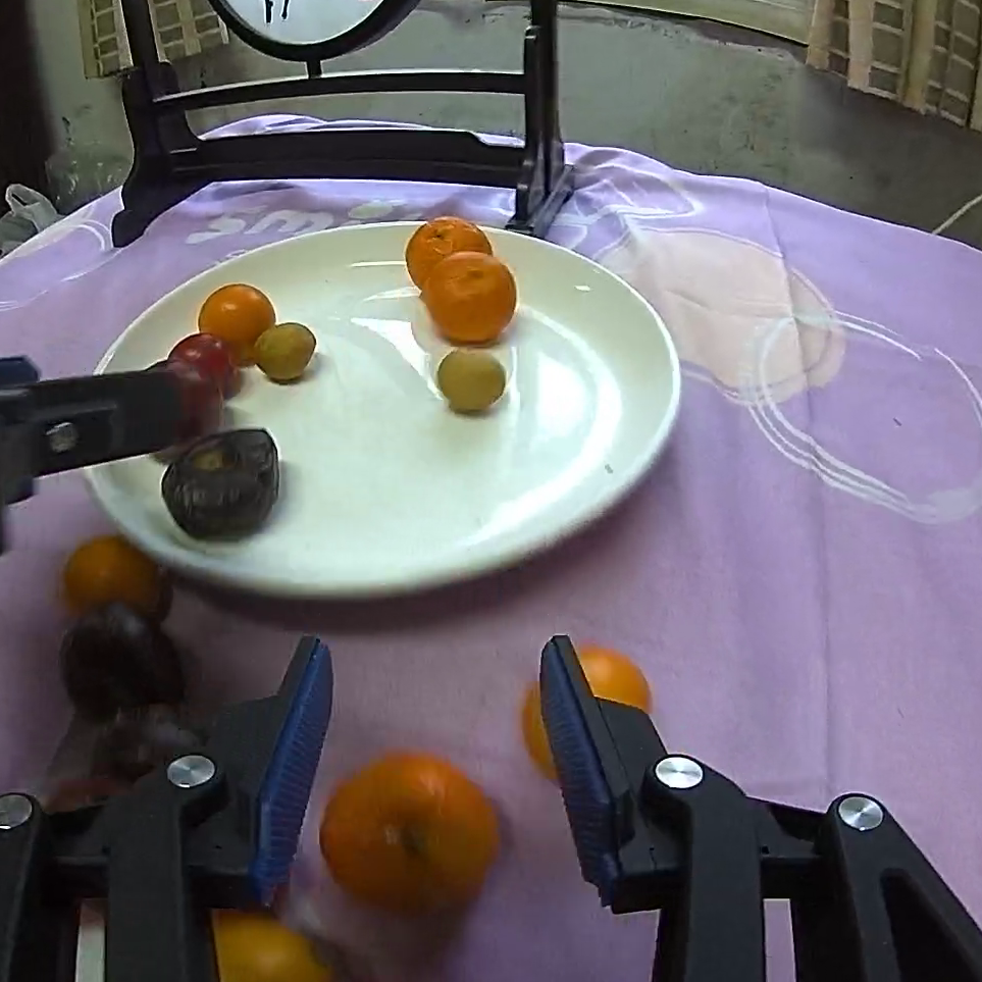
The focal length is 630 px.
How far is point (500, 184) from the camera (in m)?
0.394
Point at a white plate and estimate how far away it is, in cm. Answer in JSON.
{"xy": [435, 495], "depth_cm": 23.2}
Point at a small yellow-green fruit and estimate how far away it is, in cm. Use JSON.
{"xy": [471, 379], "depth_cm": 24.9}
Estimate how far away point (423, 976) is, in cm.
12.6
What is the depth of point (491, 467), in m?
0.239
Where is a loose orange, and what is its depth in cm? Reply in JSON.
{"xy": [410, 831], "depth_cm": 12.8}
